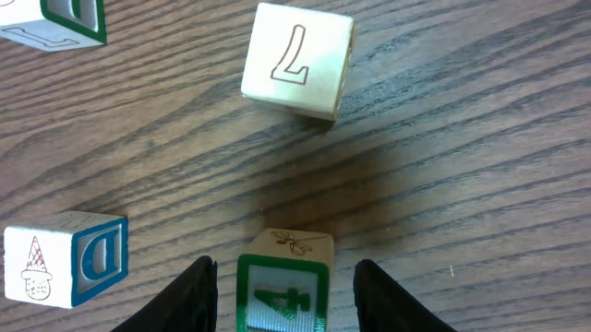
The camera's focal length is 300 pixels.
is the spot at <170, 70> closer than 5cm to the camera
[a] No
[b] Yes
a
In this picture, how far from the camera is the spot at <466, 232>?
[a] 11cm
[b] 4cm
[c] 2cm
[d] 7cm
a
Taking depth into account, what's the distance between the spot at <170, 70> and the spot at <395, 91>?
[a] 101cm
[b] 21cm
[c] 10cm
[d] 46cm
c
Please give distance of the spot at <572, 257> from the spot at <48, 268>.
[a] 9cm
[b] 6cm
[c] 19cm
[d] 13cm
c
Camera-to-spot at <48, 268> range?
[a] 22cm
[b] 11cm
b
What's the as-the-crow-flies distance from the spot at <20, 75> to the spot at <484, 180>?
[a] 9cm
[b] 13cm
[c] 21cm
c
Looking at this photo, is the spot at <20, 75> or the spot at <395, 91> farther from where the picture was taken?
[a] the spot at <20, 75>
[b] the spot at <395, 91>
a
